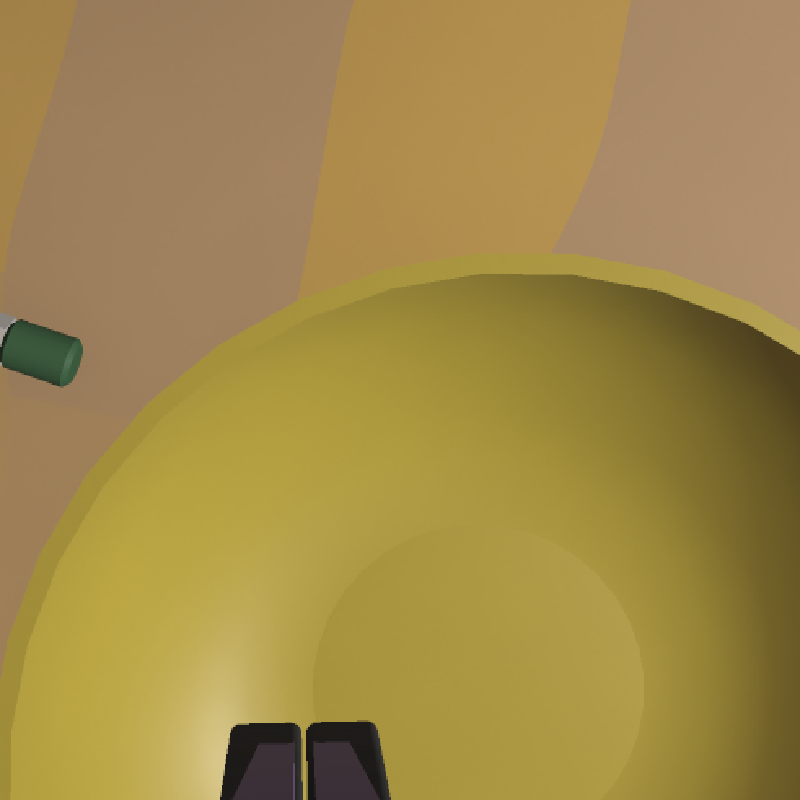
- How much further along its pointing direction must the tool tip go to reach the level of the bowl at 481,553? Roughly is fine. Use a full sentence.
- Counting only the direction the gripper points, the bowl is ahead of the jaw tips by 6cm.
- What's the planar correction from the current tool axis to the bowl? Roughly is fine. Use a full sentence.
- The end effector points straight at the bowl after shifting 3cm right and 2cm up.
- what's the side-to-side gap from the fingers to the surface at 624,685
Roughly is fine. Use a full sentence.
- The lateral offset of the surface at 624,685 from the gripper fingertips is 6cm right.
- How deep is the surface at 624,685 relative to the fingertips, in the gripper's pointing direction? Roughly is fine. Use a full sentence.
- Depth-wise, along the approach, the surface at 624,685 lies in front of the fingers by 5cm.
